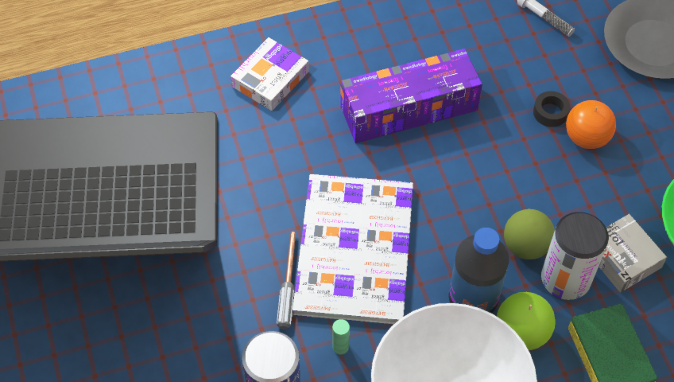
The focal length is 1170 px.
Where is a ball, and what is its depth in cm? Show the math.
Position in the image: (528, 234)
Edge pixels: (520, 257), (535, 210)
Span in pixels = sqrt((535 - 520)^2 + (257 - 210)^2) = 49 px
Real span: about 6.4 cm
Distance from the camera = focal length * real span / span in pixels = 1170 * 6.4 / 49 = 152.8 cm
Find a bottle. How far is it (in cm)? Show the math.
Position in the image: (479, 270)
Edge pixels: (454, 261), (505, 274)
Span in pixels = sqrt((505 - 454)^2 + (274 - 261)^2) = 53 px
Real span: about 6.3 cm
Distance from the camera = focal length * real span / span in pixels = 1170 * 6.3 / 53 = 139.1 cm
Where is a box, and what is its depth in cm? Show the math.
Position in the image: (629, 254)
Edge pixels: (603, 272), (648, 235)
Span in pixels = sqrt((648 - 603)^2 + (272 - 235)^2) = 58 px
Real span: about 7.8 cm
Distance from the camera = focal length * real span / span in pixels = 1170 * 7.8 / 58 = 157.3 cm
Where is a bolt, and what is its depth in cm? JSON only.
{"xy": [547, 16], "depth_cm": 176.3}
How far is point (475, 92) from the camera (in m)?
1.65
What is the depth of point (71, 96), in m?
1.70
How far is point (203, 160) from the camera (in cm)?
163.1
